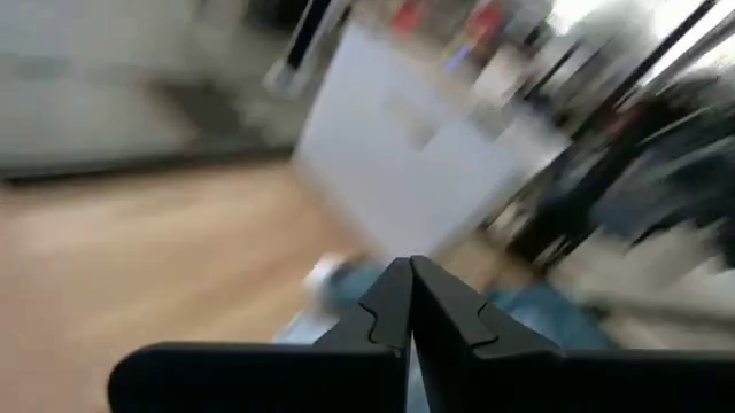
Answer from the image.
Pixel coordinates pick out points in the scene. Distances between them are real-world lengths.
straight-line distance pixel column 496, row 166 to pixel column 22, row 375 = 41.3 cm
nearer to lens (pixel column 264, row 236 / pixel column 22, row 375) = Pixel column 22, row 375
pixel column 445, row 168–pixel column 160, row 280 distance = 31.6 cm
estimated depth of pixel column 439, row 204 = 45.2 cm
